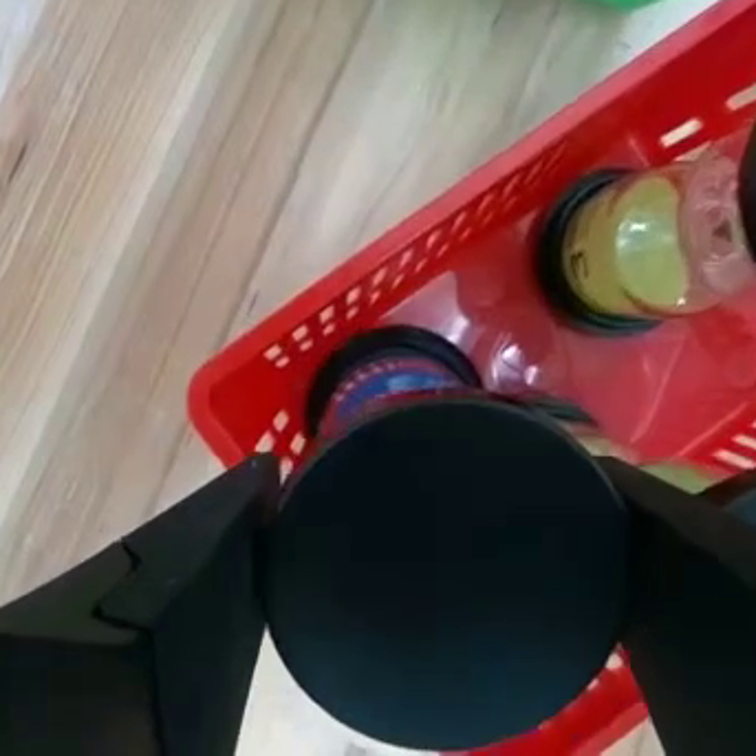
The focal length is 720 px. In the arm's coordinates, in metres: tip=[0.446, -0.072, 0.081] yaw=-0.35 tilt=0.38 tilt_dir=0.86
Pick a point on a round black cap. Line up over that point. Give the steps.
Round black cap: at (452, 605)
Spot straight below the gripper: (435, 485)
Offset right in the picture ≈ -0.004 m
Offset up in the picture ≈ -0.010 m
Picture right, in the arm's axes = (cos(yaw), sin(yaw)) = (cos(-0.35), sin(-0.35)) = (0.939, -0.343)
Picture up, in the arm's axes = (-sin(yaw), cos(yaw)) = (0.343, 0.939)
Move = offset right * picture right + offset up * picture up = -0.004 * (0.939, -0.343) + (-0.010) * (0.343, 0.939) = (-0.007, -0.008) m
New position = tip + move = (0.446, -0.072) + (-0.007, -0.008) = (0.439, -0.080) m
Length of the move = sqrt((-0.007)^2 + (-0.008)^2) = 0.011 m
Lined up to begin with (within 0.02 m)? 0.011 < 0.02, so yes
